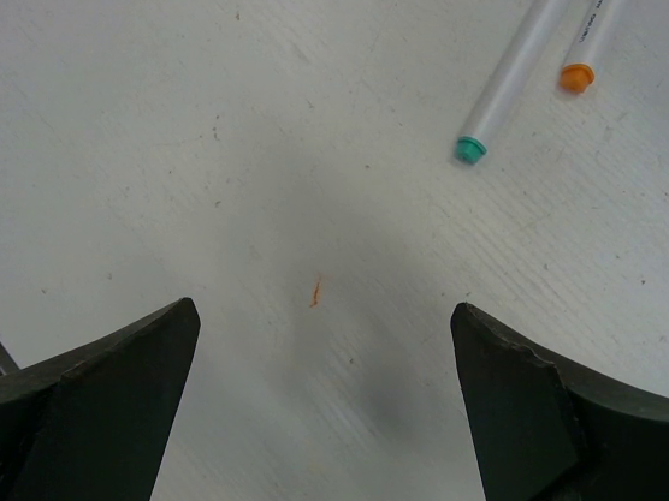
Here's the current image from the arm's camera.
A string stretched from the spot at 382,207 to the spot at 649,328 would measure 4.7 inches.
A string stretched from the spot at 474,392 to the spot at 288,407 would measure 4.3 inches.
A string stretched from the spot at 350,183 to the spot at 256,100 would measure 2.4 inches.
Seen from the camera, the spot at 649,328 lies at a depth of 7.3 inches.
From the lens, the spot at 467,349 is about 5.2 inches away.
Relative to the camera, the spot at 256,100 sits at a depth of 8.8 inches.
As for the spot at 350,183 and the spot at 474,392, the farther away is the spot at 350,183.
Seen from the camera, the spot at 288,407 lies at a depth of 8.3 inches.
